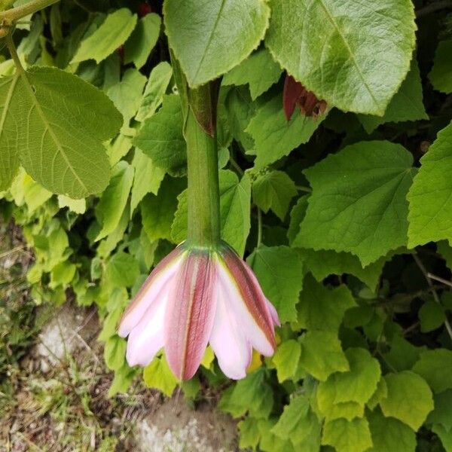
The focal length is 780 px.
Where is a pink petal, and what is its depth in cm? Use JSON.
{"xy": [190, 313], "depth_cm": 29.2}
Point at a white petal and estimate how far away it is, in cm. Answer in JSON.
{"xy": [229, 340], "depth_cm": 29.3}
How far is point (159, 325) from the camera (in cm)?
30.2
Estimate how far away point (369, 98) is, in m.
0.256
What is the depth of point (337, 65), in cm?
25.9
